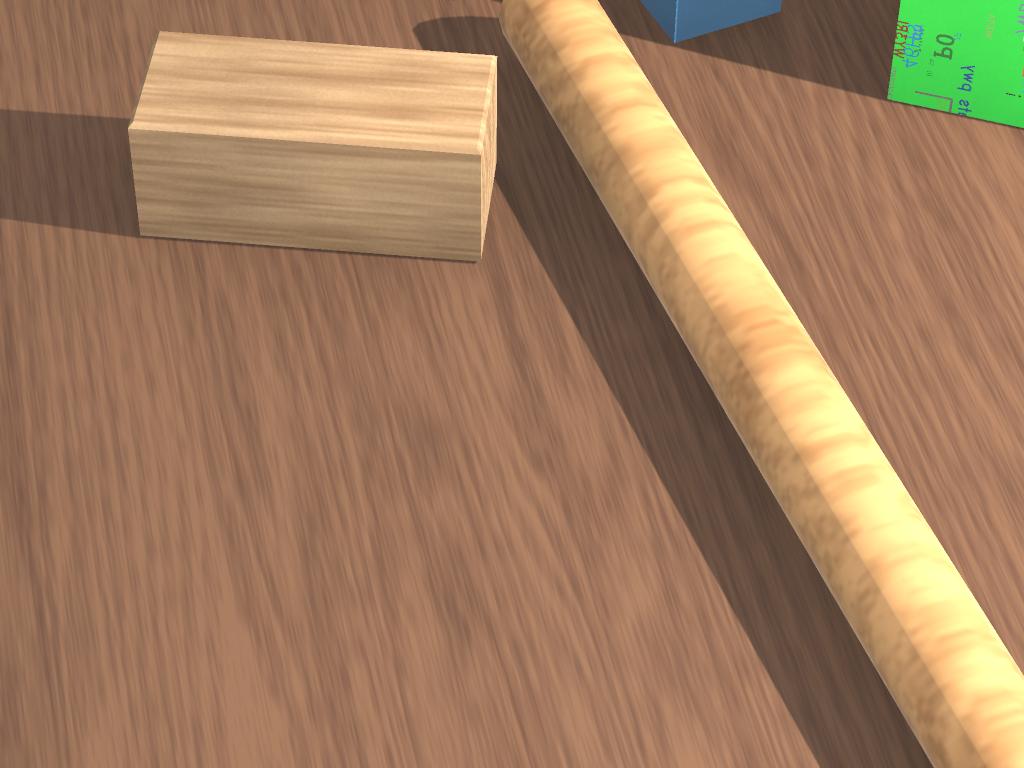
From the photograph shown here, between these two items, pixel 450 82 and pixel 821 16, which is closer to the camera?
pixel 450 82

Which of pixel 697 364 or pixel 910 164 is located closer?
pixel 697 364

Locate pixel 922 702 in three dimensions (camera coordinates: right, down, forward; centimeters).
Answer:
(8.2, 6.4, 56.9)

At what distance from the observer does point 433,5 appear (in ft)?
2.46

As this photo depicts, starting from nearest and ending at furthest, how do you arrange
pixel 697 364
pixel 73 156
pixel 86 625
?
1. pixel 86 625
2. pixel 697 364
3. pixel 73 156

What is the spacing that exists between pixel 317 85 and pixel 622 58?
0.257 feet

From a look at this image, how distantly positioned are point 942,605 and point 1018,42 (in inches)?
7.14

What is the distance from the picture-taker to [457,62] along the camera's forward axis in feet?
2.23

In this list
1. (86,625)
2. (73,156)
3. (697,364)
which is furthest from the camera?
(73,156)

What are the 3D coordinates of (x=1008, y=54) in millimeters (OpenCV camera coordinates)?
(123, -81, 704)

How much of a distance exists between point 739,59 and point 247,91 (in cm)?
13.9

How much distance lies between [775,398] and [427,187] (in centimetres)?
10.3

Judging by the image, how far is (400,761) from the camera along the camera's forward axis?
581mm

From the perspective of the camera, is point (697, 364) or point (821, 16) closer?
point (697, 364)

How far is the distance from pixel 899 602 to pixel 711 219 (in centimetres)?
11.7

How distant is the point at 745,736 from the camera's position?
587 mm

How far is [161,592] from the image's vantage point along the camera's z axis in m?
0.61

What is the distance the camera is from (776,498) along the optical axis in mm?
621

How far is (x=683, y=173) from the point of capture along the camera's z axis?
668 millimetres

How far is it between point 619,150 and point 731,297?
5.7cm

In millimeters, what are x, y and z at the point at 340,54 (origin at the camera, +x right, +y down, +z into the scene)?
(-41, -79, 681)

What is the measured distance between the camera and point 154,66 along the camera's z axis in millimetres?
677

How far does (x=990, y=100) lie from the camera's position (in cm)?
71.5
